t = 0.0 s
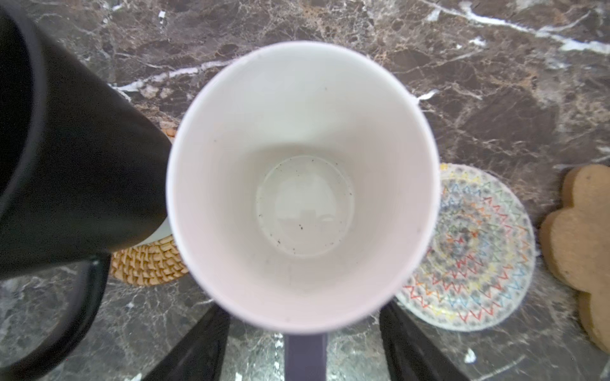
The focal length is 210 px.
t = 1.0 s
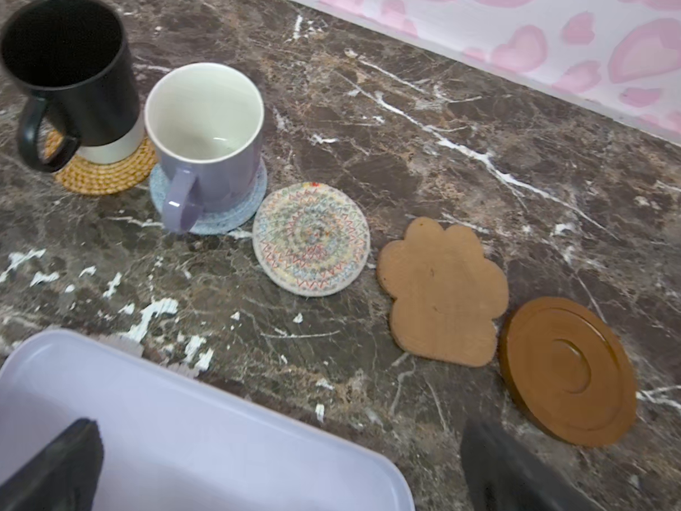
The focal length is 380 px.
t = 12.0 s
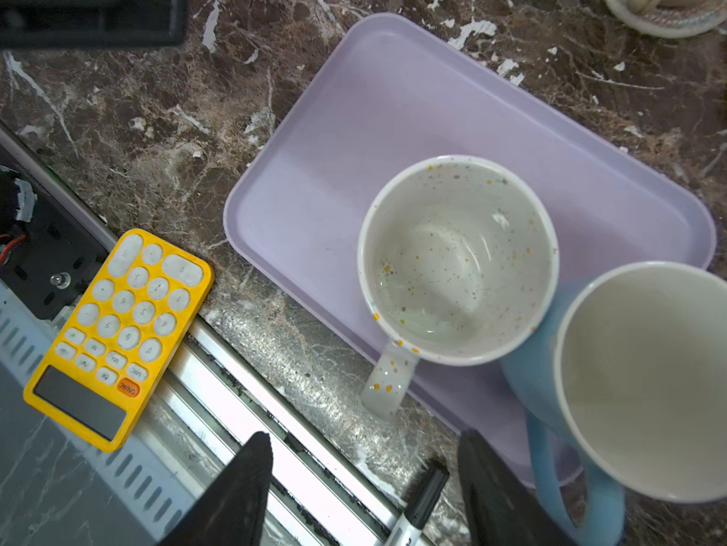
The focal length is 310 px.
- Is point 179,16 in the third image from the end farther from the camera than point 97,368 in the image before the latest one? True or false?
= False.
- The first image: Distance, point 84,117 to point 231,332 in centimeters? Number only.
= 14.0
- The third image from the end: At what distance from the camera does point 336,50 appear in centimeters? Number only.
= 7.4
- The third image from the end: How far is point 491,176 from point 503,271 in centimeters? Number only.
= 6.1
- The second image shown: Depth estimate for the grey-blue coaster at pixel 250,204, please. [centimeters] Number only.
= 33.6
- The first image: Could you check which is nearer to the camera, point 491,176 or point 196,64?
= point 491,176
